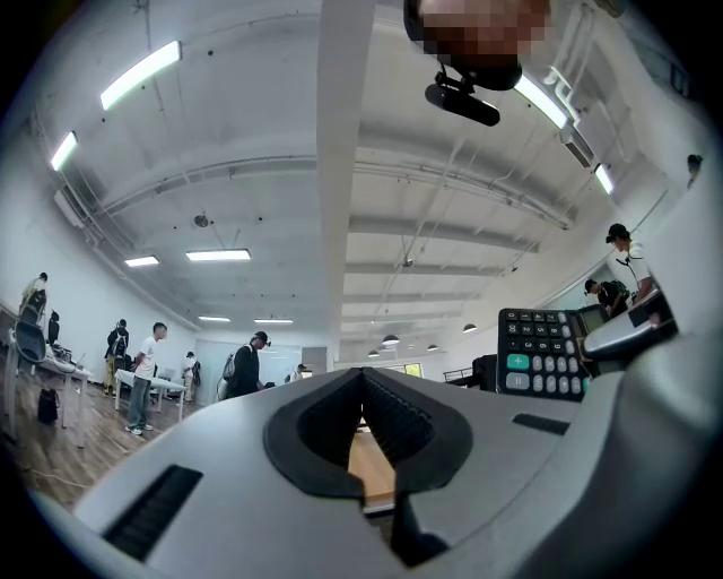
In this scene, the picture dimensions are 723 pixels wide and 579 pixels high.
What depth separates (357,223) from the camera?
296.7 centimetres

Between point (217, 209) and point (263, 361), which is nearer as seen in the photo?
point (217, 209)

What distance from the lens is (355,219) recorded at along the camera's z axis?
9.700ft

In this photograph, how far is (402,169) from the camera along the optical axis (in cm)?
188.8

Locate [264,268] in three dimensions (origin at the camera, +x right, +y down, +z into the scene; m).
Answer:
(-2.403, -0.433, 3.933)

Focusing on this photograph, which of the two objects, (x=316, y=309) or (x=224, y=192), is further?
(x=316, y=309)

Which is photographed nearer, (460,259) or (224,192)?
(224,192)

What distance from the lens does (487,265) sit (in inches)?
178.96

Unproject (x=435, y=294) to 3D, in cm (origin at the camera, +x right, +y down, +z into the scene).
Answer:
(268.0, 31.4, 581.7)

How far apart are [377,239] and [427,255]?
1436 mm

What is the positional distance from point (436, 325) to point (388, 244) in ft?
16.904

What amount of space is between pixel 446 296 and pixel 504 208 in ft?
12.168

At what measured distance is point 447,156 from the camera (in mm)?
1855

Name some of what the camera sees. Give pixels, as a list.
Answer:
- calculator (541, 354)

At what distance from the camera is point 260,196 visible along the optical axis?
90.92 inches

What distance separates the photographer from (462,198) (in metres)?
2.549

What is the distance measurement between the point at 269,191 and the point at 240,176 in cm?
54.4

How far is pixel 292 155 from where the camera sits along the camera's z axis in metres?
1.664
